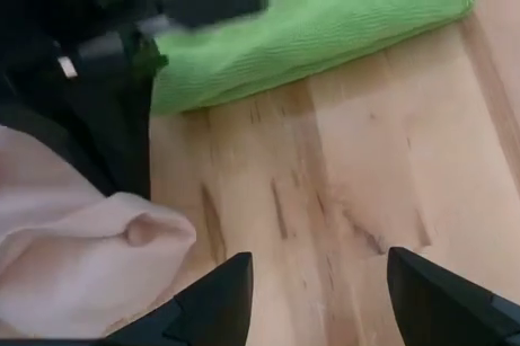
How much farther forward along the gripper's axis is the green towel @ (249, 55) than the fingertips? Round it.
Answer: 12 cm
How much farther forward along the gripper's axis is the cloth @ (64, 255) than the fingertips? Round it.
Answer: 7 cm
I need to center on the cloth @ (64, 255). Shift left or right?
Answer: left
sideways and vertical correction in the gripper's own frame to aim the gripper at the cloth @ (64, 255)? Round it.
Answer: 12 cm to the left; 3 cm down
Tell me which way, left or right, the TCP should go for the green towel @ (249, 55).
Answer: left
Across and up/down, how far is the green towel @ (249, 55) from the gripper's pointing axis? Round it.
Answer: 3 cm to the left; 7 cm up
